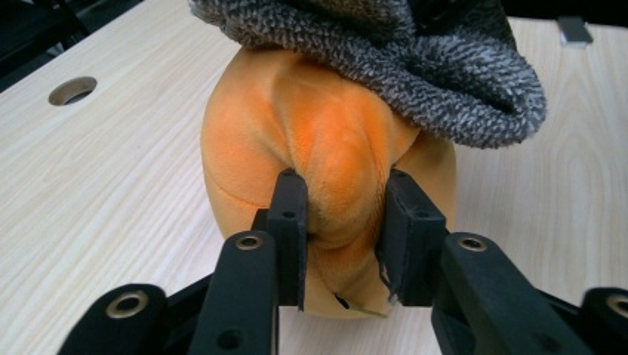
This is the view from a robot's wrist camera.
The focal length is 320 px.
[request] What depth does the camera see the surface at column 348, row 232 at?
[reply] 9 cm.
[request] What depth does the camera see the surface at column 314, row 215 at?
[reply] 9 cm.
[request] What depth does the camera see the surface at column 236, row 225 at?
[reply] 11 cm.
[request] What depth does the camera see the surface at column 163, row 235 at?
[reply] 22 cm.
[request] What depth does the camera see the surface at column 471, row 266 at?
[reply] 6 cm.
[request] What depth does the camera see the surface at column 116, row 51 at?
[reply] 39 cm.
